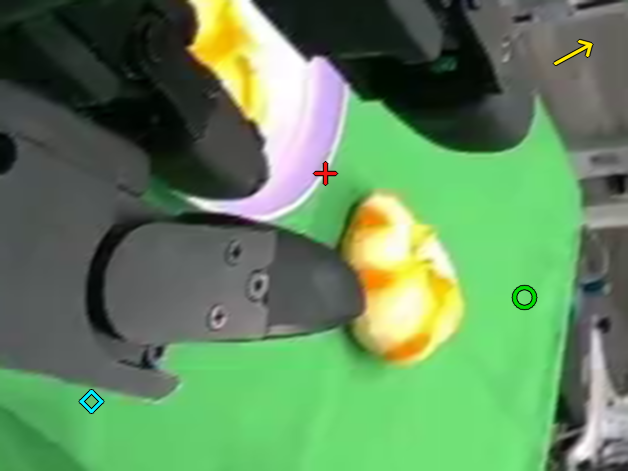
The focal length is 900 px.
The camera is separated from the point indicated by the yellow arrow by 340.4 centimetres.
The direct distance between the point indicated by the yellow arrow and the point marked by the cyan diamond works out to 335.3 centimetres.
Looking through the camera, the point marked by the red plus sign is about 48.3 centimetres away.
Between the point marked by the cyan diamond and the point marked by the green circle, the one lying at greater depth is the point marked by the green circle.
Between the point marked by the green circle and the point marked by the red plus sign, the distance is 35.2 centimetres.
